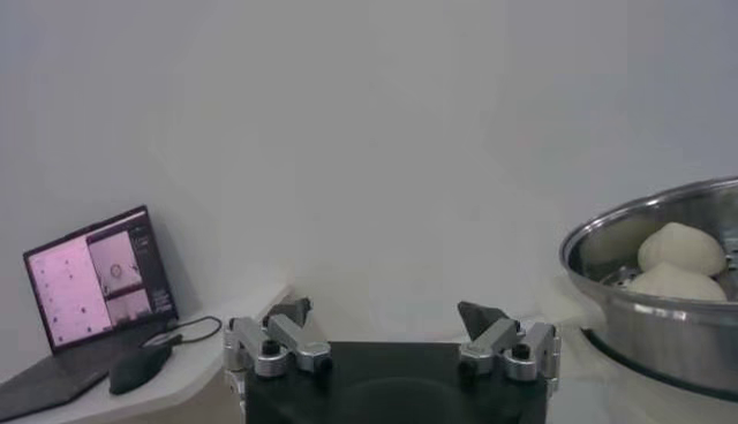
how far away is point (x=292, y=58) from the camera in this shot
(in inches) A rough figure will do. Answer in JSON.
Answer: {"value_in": 28}
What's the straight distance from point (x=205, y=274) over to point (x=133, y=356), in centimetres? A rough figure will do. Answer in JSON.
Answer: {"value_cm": 29}
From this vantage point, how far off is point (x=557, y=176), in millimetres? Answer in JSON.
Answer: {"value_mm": 659}
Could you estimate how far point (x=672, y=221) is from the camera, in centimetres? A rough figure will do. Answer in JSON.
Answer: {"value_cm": 44}
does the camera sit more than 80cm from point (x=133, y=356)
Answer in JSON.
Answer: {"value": false}
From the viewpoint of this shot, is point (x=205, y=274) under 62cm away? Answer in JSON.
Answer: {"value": false}
